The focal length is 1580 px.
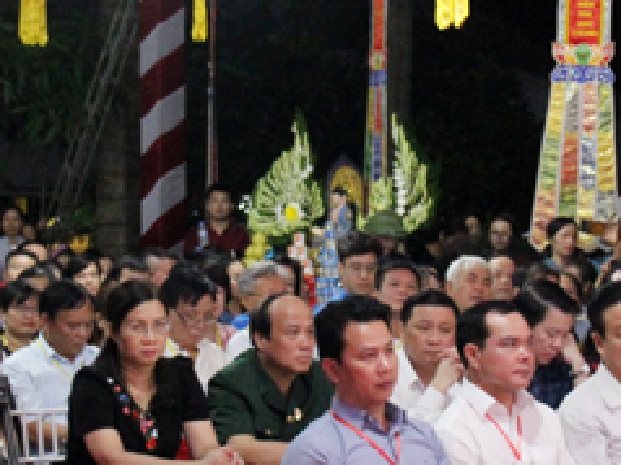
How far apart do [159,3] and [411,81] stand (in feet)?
9.18

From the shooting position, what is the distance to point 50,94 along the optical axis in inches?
475

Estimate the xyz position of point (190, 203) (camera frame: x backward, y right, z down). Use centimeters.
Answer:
(-1216, -92, -22)

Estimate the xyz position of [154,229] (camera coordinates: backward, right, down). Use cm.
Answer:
(-1096, -108, -2)

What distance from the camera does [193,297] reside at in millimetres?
5217

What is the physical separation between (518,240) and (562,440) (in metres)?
5.70

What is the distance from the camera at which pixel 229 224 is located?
999cm

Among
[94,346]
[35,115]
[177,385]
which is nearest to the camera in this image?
[177,385]

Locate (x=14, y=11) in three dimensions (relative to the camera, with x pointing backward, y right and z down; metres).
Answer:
(-12.48, -2.35, -1.76)

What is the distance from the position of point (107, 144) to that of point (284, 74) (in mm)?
2828

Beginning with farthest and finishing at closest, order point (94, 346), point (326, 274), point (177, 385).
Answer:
1. point (326, 274)
2. point (94, 346)
3. point (177, 385)

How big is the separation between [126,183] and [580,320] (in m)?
5.13

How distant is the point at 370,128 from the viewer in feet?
33.6

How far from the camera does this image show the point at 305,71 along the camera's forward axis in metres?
13.7

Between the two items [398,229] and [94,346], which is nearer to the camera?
[94,346]

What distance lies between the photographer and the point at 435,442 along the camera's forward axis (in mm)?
3509

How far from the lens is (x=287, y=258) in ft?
27.2

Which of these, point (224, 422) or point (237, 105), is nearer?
point (224, 422)

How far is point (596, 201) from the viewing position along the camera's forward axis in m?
8.48

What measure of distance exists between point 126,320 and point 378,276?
8.01 ft

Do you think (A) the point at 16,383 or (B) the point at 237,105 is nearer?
(A) the point at 16,383

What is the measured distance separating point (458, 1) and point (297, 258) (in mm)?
2357

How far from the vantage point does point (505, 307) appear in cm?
382
